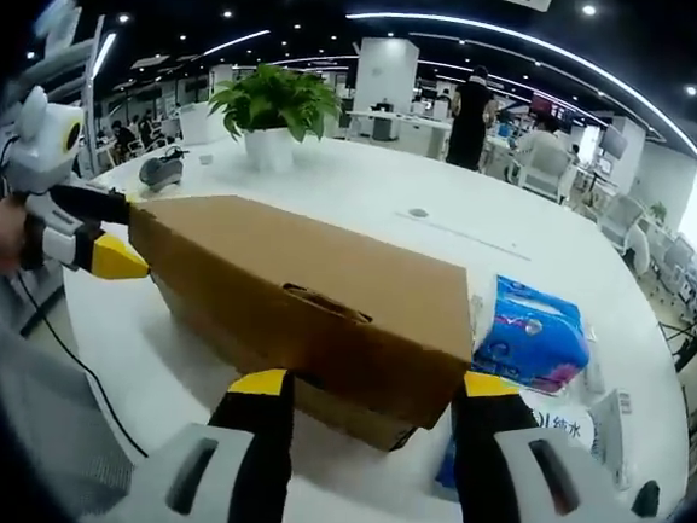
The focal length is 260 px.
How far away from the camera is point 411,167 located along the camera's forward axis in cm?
79.4

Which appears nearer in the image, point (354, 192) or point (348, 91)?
point (354, 192)

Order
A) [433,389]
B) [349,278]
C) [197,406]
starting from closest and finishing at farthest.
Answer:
1. [433,389]
2. [349,278]
3. [197,406]

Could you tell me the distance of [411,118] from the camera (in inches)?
113.26

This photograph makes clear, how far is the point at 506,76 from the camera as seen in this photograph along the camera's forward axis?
3943 mm

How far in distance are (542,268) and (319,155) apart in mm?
766

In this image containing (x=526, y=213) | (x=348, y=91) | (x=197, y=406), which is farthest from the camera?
(x=348, y=91)

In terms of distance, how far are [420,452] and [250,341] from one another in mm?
165

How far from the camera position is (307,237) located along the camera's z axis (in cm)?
18.3

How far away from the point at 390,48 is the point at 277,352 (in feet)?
19.023

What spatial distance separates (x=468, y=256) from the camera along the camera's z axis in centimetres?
39.2

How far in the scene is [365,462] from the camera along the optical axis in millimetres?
155

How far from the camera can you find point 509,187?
78.3 centimetres

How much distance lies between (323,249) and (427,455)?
0.607 ft

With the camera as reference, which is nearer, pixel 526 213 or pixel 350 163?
pixel 526 213

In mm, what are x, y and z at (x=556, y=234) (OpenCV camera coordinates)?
(554, -71, 512)

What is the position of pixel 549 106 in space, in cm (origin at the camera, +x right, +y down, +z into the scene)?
(234.9, -186.0, 188.4)

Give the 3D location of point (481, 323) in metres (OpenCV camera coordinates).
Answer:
(0.159, 0.075, 0.271)

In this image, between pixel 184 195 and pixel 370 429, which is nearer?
pixel 370 429

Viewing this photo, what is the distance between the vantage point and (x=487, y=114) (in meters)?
1.980

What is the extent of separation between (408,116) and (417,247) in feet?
11.436

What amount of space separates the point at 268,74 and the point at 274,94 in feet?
0.205

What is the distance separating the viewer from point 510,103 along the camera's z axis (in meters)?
4.247
